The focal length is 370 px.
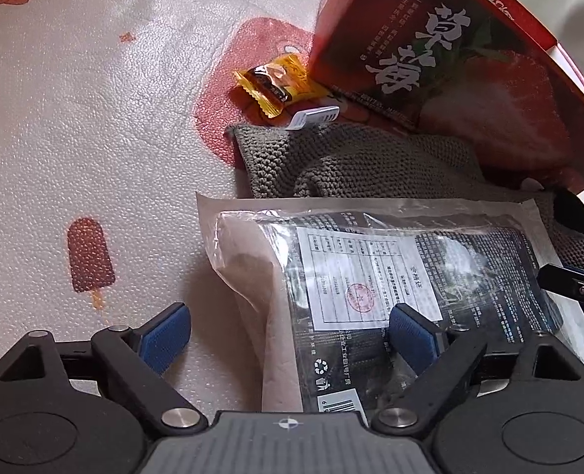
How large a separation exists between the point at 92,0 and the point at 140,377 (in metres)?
0.28

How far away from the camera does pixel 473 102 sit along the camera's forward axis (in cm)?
24.5

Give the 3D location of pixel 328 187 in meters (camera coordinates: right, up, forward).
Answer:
(0.019, 0.026, 0.191)

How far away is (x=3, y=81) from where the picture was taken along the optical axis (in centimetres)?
15.5

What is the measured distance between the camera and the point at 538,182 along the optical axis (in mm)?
295

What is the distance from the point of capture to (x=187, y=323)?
13.4cm

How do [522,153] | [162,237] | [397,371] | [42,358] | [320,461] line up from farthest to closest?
[522,153], [162,237], [397,371], [42,358], [320,461]

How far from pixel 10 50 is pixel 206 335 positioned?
21.8cm

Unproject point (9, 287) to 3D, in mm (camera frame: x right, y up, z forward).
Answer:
(-121, -23, 123)

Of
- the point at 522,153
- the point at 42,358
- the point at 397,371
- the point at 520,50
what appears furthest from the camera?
the point at 522,153

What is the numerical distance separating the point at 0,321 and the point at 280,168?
0.16m

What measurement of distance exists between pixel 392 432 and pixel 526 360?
0.04 meters

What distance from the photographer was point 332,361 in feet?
0.44

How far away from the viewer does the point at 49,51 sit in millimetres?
176

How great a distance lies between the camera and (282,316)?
134 mm

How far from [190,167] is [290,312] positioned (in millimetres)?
97

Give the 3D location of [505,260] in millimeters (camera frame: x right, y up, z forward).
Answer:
(137, -16, 210)

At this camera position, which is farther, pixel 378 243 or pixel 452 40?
pixel 452 40

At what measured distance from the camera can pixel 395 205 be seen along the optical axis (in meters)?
0.19

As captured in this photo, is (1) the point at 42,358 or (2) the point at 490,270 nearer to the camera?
(1) the point at 42,358

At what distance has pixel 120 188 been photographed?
16.5cm

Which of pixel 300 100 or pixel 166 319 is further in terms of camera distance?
pixel 300 100

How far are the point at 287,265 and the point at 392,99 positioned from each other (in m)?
0.18
